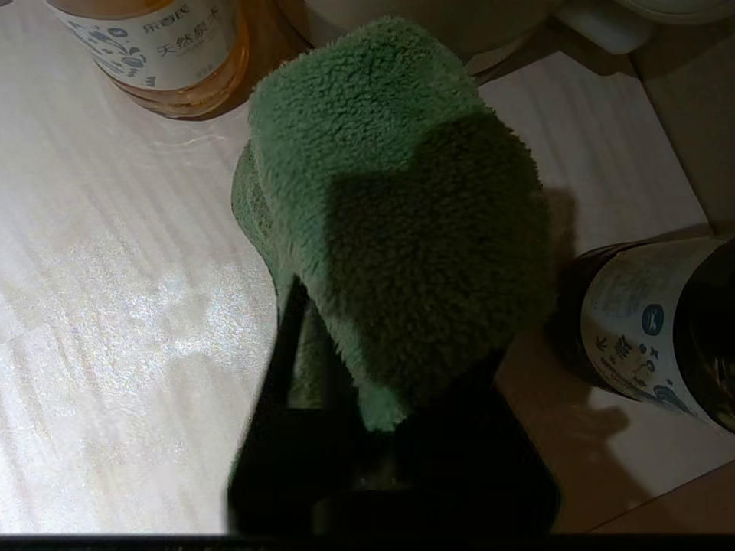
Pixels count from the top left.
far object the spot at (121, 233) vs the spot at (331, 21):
spot at (121, 233)
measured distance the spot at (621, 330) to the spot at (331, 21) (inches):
6.0
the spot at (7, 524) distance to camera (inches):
8.6
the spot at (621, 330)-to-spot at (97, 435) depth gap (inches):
1.9
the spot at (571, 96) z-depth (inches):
10.0
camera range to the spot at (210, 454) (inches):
9.1
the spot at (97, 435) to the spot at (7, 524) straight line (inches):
2.3
